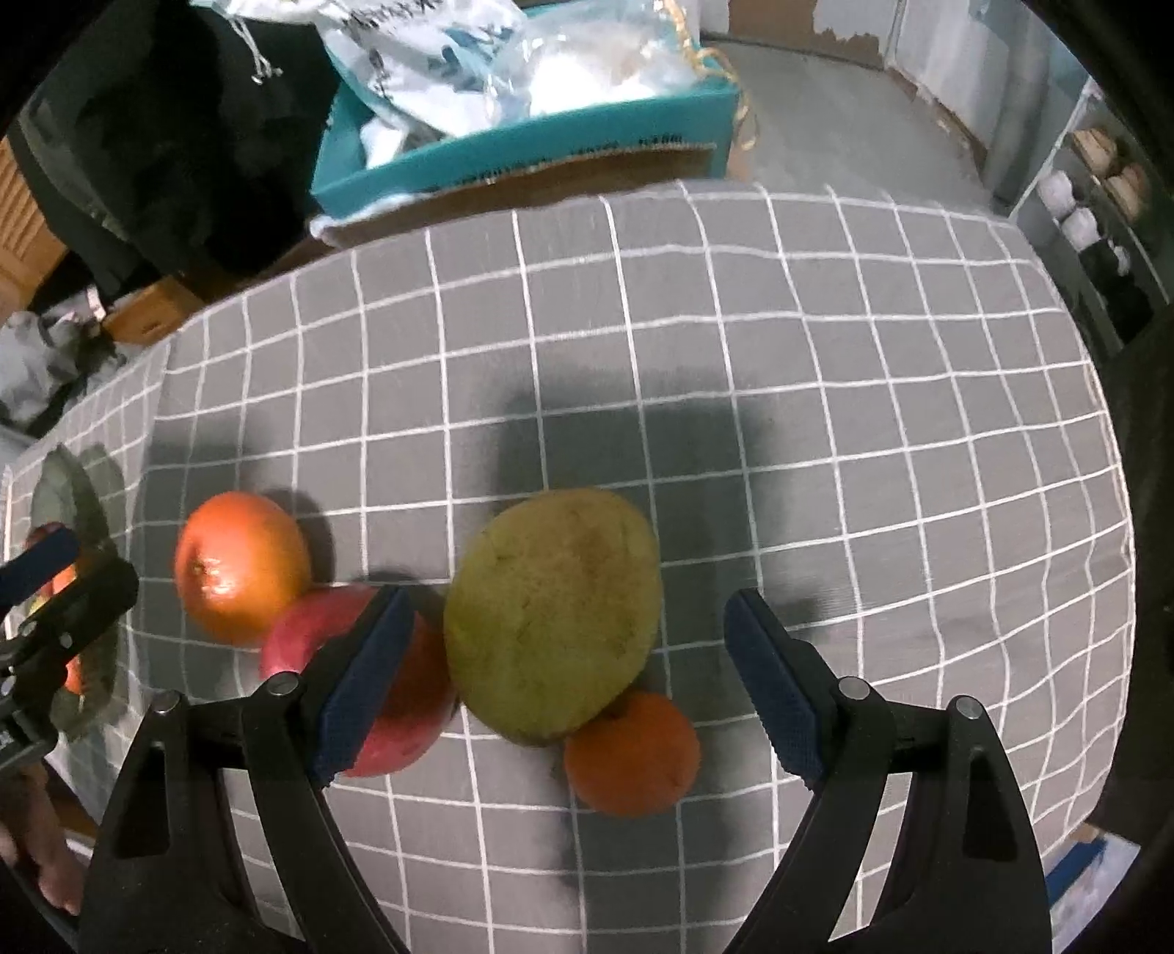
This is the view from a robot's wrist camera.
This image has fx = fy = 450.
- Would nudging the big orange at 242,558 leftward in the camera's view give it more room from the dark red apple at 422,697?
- yes
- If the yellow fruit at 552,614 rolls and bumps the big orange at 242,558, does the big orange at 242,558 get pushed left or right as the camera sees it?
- left
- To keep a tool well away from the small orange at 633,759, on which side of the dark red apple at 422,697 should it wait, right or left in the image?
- left
